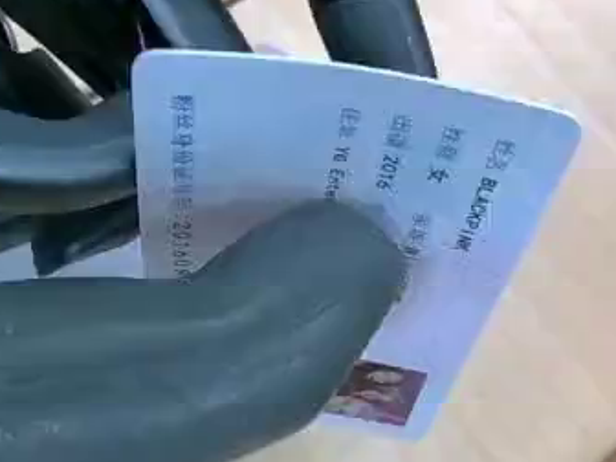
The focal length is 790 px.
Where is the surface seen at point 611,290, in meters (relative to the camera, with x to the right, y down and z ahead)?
(0.101, 0.020, 0.255)

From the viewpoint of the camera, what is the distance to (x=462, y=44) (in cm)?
26.8

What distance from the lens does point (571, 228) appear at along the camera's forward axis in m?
0.26

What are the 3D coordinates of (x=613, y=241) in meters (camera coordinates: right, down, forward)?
(0.103, 0.003, 0.259)

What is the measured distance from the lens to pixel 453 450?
9.30 inches

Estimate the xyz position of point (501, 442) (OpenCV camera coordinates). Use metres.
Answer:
(0.060, 0.065, 0.239)

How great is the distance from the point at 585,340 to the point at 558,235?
0.04 m

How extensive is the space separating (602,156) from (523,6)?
0.06 meters

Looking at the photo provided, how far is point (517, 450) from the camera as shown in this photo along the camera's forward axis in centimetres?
23.9

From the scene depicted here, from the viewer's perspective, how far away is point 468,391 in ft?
0.79

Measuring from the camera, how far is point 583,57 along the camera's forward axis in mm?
273

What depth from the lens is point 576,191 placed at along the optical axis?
10.30 inches

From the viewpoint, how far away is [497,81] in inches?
10.49

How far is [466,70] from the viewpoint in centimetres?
26.6
